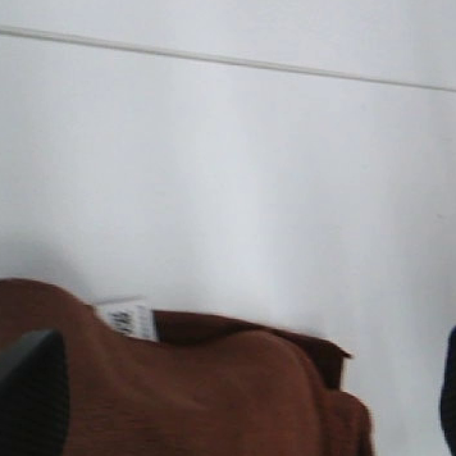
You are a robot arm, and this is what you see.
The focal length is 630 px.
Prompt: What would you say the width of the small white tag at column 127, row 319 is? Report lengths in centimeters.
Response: 2.0 cm

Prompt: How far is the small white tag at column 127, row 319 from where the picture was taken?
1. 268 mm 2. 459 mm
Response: 1

